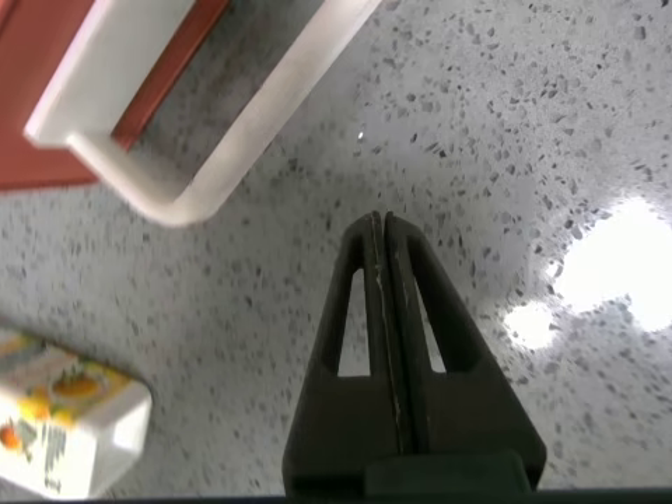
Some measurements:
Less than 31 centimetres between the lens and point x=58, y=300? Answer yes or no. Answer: Yes.
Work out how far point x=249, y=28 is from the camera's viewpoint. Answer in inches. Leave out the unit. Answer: 6.7
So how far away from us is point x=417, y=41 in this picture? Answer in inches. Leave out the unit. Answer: 6.2
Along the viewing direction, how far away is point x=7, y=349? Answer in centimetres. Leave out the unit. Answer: 20.6
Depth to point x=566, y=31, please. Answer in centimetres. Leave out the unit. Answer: 14.6
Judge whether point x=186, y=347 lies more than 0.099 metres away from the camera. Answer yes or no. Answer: Yes.
